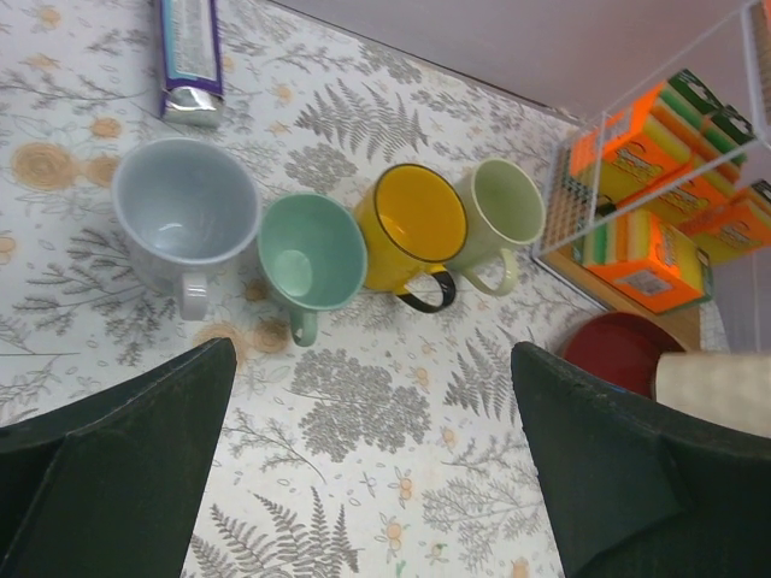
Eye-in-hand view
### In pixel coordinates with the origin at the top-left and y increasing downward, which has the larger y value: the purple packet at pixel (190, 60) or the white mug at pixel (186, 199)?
The white mug

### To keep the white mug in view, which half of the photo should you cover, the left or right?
Right

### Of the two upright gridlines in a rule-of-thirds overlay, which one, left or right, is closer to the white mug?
Left

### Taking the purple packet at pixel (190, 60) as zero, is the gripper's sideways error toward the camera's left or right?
Right

